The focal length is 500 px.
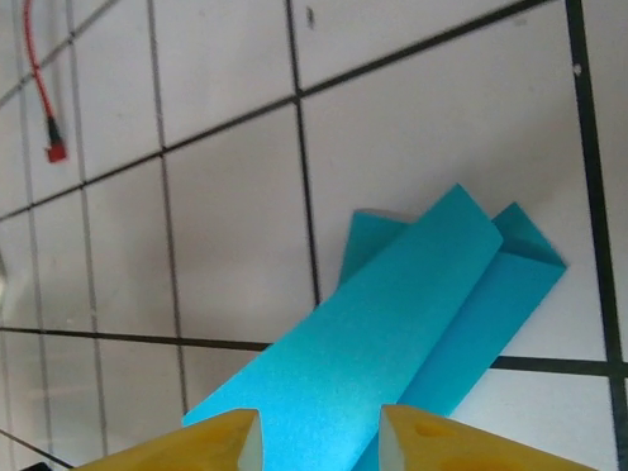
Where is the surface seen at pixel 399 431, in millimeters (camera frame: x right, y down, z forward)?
(13, 30, 77)

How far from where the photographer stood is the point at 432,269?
147mm

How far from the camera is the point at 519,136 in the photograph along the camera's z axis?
0.142m

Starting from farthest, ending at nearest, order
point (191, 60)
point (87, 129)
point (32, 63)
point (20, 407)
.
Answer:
1. point (20, 407)
2. point (32, 63)
3. point (87, 129)
4. point (191, 60)

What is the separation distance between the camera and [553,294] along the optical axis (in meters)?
0.137

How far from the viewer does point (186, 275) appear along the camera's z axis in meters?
0.253

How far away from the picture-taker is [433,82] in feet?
0.523

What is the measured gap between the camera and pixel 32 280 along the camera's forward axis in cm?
40.1

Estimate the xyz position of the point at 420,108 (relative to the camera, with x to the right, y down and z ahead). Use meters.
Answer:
(0.034, -0.041, 0.163)

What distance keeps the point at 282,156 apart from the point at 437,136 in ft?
0.227

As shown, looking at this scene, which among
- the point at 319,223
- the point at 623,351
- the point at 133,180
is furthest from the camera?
the point at 133,180

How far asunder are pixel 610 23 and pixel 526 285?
7.0 cm

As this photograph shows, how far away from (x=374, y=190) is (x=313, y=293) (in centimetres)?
4.8

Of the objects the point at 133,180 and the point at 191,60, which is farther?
the point at 133,180

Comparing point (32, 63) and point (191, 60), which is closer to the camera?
point (191, 60)

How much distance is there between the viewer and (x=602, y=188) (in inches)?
5.05

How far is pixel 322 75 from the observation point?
19.0 cm

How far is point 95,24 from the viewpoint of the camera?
12.25 inches

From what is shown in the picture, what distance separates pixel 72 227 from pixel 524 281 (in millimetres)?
306

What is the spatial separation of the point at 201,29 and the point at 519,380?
0.667ft

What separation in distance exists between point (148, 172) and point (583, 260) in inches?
8.65

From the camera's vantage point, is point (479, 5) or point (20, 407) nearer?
point (479, 5)

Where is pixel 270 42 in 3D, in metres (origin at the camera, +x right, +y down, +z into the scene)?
(-0.018, -0.080, 0.208)
